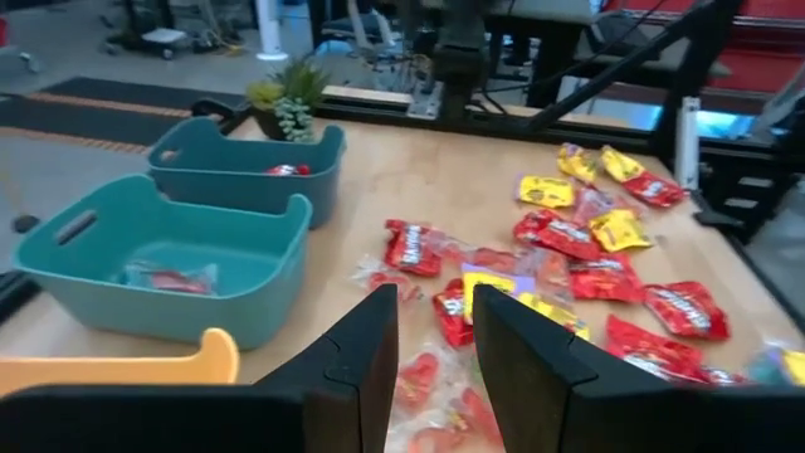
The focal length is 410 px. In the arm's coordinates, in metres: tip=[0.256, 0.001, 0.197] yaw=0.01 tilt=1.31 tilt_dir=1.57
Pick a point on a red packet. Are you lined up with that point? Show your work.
Red packet: at (681, 302)
Going straight down, the gripper lands: below the picture
Gap right in the picture ≈ 0.271 m
Gap up in the picture ≈ 0.208 m
Picture right, in the arm's axes = (cos(yaw), sin(yaw)) = (cos(0.01), sin(0.01)) = (1.000, 0.010)
Picture up, in the arm's axes = (-sin(yaw), cos(yaw)) = (-0.010, 1.000)
Move = gap right × picture right + gap up × picture up = 0.271 × (1.000, 0.010) + 0.208 × (-0.010, 1.000) = (0.269, 0.211) m
Target = tip + move = (0.256, 0.001) + (0.269, 0.211) = (0.525, 0.212) m
Distance to move = √(0.269² + 0.211²) = 0.342 m
Lined up (within 0.02 m)? 0.342 ≥ 0.02, so no
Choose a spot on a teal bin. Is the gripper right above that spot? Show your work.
Teal bin: at (123, 227)
Going straight down, the gripper lands: below the picture
Gap right in the picture ≈ -0.280 m
Gap up in the picture ≈ 0.247 m
Picture right, in the arm's axes = (cos(yaw), sin(yaw)) = (cos(0.01), sin(0.01)) = (1.000, 0.010)
Picture up, in the arm's axes = (-sin(yaw), cos(yaw)) = (-0.010, 1.000)
Move = gap right × picture right + gap up × picture up = -0.280 × (1.000, 0.010) + 0.247 × (-0.010, 1.000) = (-0.282, 0.244) m
Target = tip + move = (0.256, 0.001) + (-0.282, 0.244) = (-0.026, 0.245) m
Distance to move = √((-0.282)² + 0.244²) = 0.373 m
Lined up (within 0.02 m)? 0.373 ≥ 0.02, so no
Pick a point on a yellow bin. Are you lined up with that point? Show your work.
Yellow bin: at (210, 366)
Going straight down, the gripper lands: below the picture
Gap right in the picture ≈ -0.130 m
Gap up in the picture ≈ 0.087 m
Picture right, in the arm's axes = (cos(yaw), sin(yaw)) = (cos(0.01), sin(0.01)) = (1.000, 0.010)
Picture up, in the arm's axes = (-sin(yaw), cos(yaw)) = (-0.010, 1.000)
Move = gap right × picture right + gap up × picture up = -0.130 × (1.000, 0.010) + 0.087 × (-0.010, 1.000) = (-0.131, 0.086) m
Target = tip + move = (0.256, 0.001) + (-0.131, 0.086) = (0.125, 0.087) m
Distance to move = √((-0.131)² + 0.086²) = 0.157 m
Lined up (within 0.02 m)? 0.157 ≥ 0.02, so no
